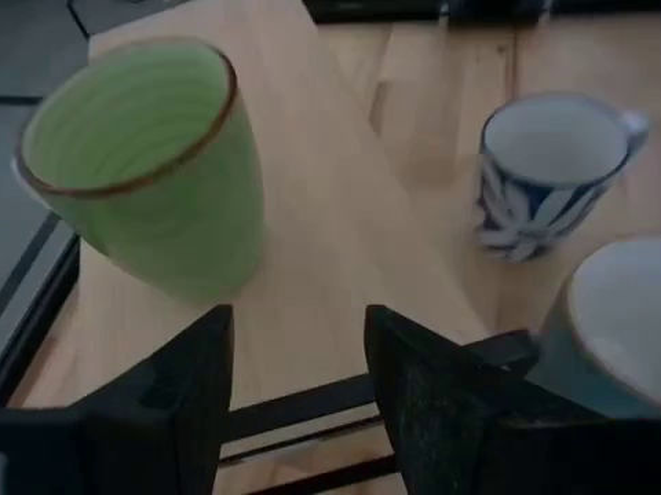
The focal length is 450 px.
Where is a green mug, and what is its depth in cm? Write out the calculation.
Pixel: (135, 160)
Edges: (76, 74), (260, 246)
Size in pixels = √((260 − 76)² + (246 − 74)²) = 252 px
Physical size ≈ 10.9 cm
Depth = focal length × physical size / size in pixels = 450 × 10.9 / 252 = 19.5 cm
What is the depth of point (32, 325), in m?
0.407
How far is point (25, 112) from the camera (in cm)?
214.5
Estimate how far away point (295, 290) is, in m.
0.214
